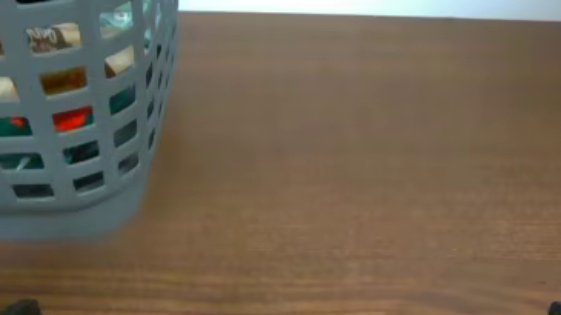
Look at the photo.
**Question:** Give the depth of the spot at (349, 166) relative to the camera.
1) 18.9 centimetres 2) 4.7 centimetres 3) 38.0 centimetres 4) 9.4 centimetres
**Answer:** 3

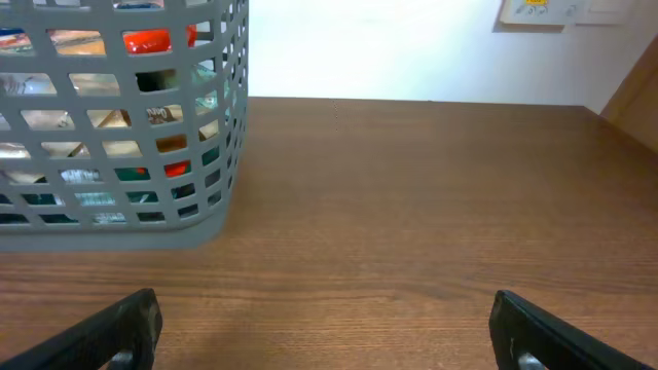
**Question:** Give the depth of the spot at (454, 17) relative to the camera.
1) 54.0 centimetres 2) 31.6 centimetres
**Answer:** 1

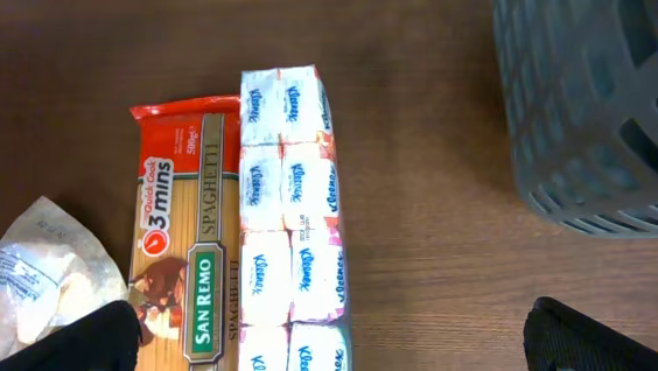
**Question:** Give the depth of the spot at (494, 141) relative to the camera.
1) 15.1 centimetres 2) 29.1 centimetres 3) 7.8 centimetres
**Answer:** 2

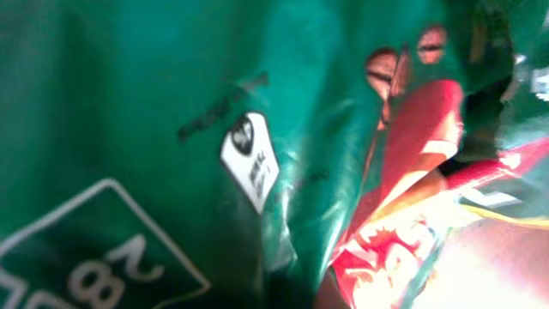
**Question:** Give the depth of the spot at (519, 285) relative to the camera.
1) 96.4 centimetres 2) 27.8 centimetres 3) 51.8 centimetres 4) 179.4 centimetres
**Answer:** 2

